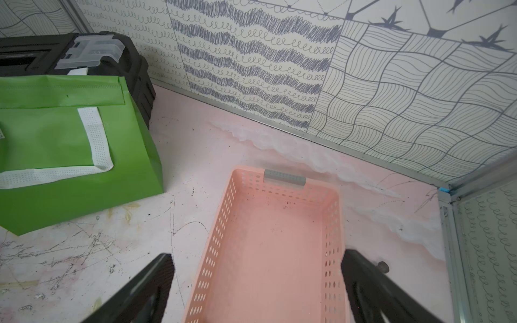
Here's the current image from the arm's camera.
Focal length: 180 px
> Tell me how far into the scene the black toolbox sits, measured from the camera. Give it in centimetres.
38.4
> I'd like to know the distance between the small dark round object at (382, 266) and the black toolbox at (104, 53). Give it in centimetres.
68.1
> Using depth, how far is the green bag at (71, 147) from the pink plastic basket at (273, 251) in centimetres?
37.4
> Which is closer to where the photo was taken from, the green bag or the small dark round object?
green bag
